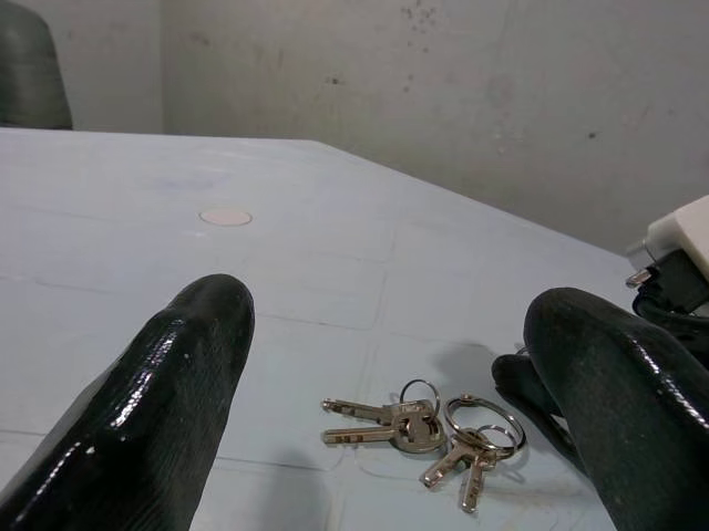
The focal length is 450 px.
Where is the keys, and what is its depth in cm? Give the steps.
Pixel: (427, 426)
Edge pixels: (322, 434), (437, 414)
Size in the image = sqrt((437 - 322)**2 + (434 - 414)**2) = 117 px
Physical size ~ 5.7 cm
Distance = focal length * physical size / size in the image = 450 * 5.7 / 117 = 21.9 cm
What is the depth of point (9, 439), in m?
0.170
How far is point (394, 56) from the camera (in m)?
0.882
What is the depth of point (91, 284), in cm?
28.2
